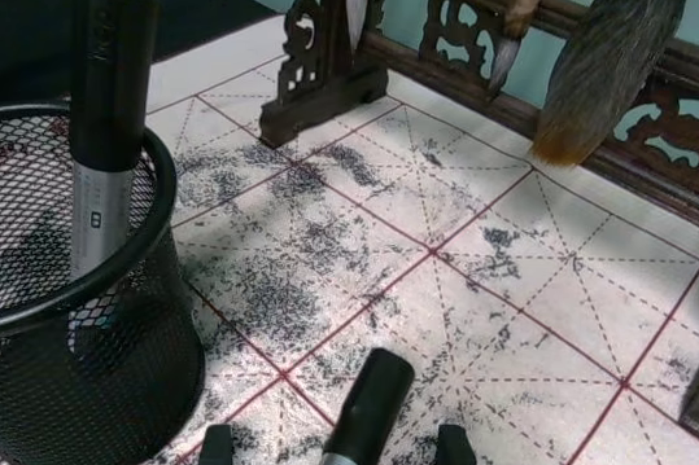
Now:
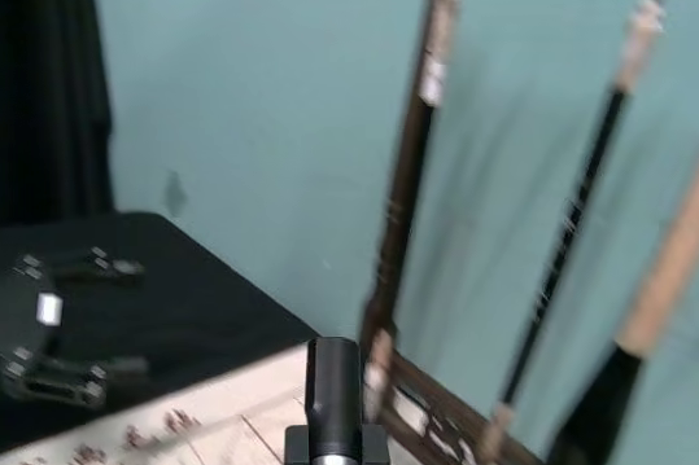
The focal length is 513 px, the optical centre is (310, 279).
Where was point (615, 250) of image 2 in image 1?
out of view
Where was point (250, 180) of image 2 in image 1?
out of view
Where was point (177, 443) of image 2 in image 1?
hidden
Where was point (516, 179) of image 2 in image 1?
out of view
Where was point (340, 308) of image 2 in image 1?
hidden
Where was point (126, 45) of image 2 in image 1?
out of view
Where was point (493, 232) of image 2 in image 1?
out of view
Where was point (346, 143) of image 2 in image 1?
out of view
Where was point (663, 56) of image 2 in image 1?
out of view
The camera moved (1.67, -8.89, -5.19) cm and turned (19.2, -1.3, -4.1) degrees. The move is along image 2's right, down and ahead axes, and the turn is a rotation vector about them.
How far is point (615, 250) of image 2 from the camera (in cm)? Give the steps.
In image 1: out of view, so can't triangulate
Estimated depth ≈ 40.5 cm
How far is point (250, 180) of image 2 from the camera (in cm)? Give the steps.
In image 1: out of view, so can't triangulate
Estimated depth ≈ 77.5 cm
